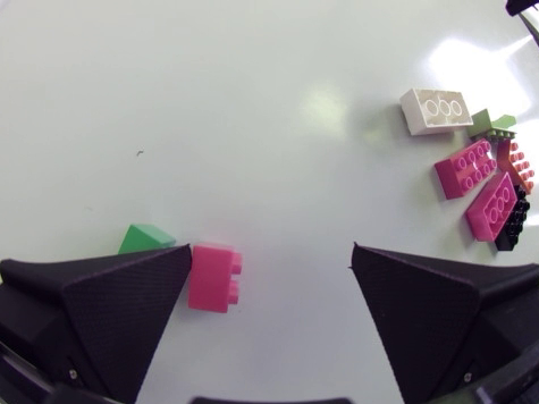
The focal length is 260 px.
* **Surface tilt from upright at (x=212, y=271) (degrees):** 89 deg
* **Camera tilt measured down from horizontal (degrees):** 81 deg
